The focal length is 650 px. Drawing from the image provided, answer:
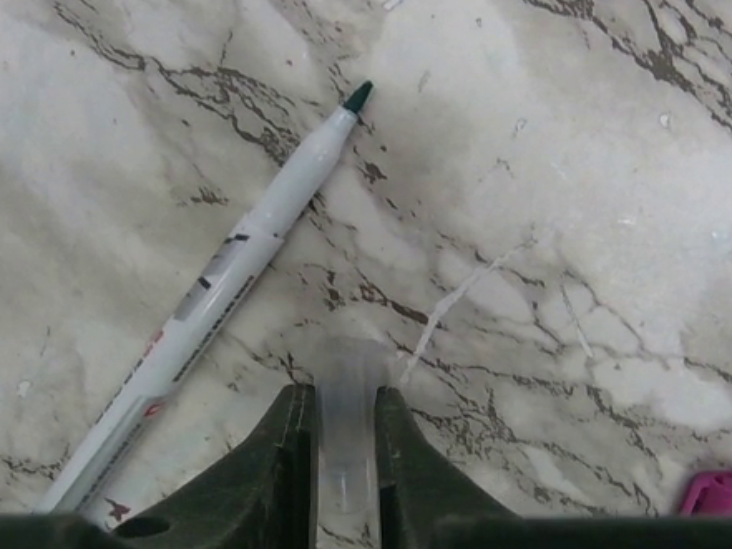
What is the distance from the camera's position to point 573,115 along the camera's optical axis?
134 millimetres

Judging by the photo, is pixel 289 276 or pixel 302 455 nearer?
pixel 302 455

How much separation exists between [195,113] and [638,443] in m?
0.124

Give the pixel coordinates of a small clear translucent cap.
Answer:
[344, 413]

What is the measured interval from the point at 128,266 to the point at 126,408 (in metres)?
0.032

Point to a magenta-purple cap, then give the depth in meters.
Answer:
(724, 491), 0.140 meters

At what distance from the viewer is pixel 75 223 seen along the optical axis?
14.6cm

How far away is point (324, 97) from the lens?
0.448 feet

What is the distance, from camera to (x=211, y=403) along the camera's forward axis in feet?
0.505

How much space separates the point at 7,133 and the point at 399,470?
11.4 centimetres

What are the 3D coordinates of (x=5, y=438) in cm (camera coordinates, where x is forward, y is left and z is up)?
(16.0, 9.0, -4.1)

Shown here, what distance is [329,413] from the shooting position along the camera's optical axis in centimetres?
15.2

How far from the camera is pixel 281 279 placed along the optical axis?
0.479 feet

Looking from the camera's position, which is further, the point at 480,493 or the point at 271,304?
the point at 271,304

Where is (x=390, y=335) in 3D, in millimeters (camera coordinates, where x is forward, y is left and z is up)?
(147, -6, -14)

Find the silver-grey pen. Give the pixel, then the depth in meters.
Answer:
(226,272), 0.136 meters

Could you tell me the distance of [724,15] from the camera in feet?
0.420

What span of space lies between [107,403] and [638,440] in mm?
127

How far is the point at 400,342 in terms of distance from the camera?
147 mm

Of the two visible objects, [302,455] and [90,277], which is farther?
[90,277]
